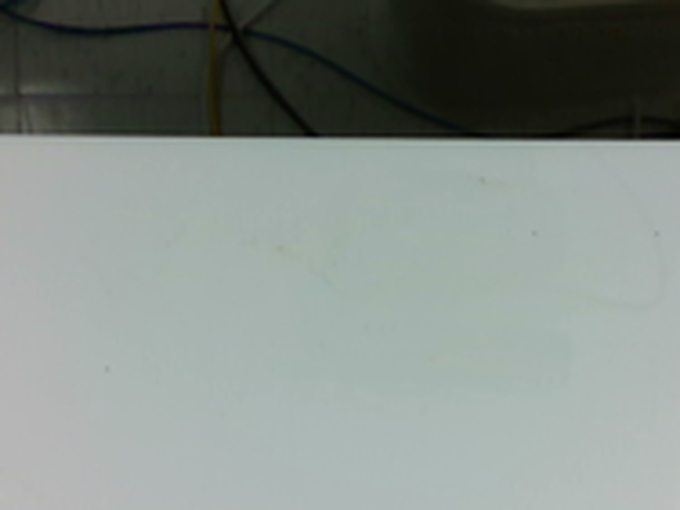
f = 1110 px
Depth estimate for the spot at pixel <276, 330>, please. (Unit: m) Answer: 0.355
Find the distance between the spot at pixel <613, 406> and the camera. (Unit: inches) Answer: 13.9
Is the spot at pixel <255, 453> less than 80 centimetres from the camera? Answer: yes
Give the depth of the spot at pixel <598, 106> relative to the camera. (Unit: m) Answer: 1.267
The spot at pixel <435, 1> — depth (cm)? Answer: 93.4
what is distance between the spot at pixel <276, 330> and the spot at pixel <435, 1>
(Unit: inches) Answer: 24.9
